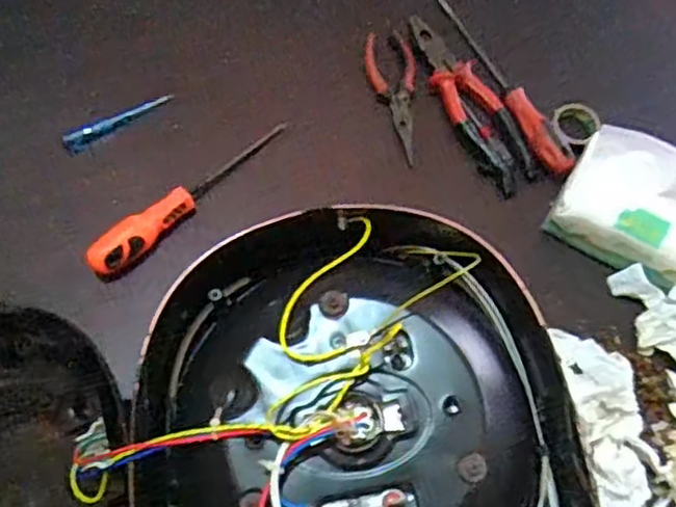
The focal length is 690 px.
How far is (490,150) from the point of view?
2.185 feet

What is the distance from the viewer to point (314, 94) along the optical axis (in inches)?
27.97

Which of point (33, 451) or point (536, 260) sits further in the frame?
point (536, 260)

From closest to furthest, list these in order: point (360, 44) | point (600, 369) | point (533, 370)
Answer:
1. point (533, 370)
2. point (600, 369)
3. point (360, 44)

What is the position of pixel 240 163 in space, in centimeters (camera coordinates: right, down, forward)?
(-9.5, -8.8, 67.6)

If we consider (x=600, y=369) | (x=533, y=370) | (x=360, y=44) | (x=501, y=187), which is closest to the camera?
(x=533, y=370)

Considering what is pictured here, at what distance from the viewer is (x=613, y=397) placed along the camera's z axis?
562 mm

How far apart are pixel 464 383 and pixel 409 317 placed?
1.93 inches

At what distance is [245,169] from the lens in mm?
674

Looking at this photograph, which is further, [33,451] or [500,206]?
[500,206]

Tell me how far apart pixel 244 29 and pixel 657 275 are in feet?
1.557

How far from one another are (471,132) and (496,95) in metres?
0.055

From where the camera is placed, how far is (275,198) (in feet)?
2.159

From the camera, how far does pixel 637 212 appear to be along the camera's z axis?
58.1cm

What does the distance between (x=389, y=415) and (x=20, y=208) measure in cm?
44.8

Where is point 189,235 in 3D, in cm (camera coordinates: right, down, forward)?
(-13.8, -1.7, 64.0)

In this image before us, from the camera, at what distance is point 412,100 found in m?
0.704

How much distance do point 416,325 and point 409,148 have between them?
0.305 metres

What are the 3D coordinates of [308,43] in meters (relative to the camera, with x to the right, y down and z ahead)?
(-0.032, -0.224, 0.734)

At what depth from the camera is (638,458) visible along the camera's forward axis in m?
0.548

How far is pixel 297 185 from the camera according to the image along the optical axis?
2.170 ft

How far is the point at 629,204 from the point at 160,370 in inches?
15.98

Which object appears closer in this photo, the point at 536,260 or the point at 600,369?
the point at 600,369
